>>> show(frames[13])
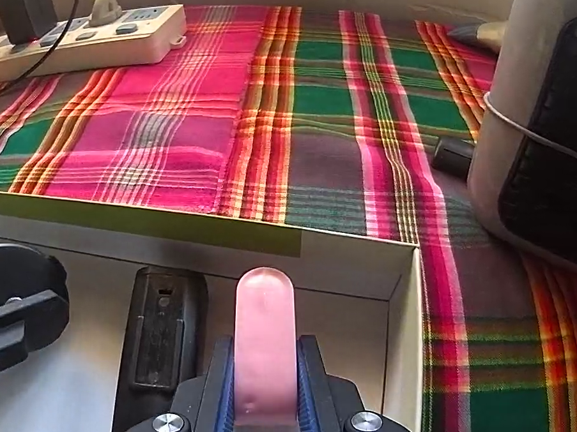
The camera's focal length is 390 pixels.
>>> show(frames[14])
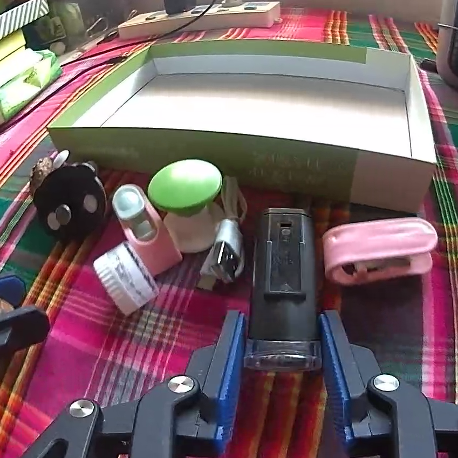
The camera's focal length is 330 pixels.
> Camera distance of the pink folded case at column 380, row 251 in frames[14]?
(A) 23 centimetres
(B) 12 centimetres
(B)
